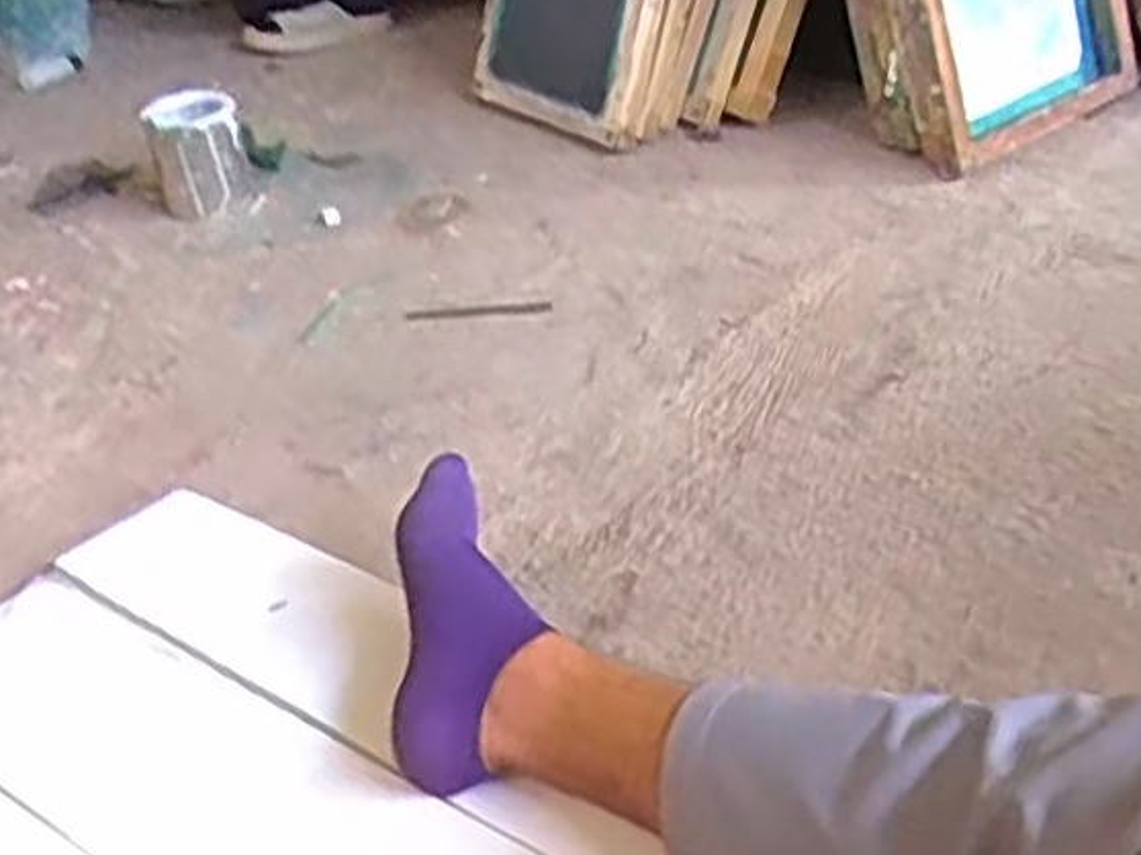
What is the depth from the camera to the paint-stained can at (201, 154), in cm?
159.9
